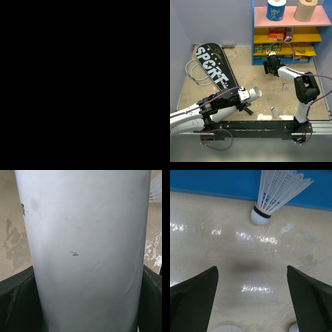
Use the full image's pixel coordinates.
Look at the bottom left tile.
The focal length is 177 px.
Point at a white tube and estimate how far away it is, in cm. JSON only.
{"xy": [85, 213], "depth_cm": 6.5}
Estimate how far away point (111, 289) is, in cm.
7.9
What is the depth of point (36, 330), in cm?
10.3
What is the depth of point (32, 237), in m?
0.077
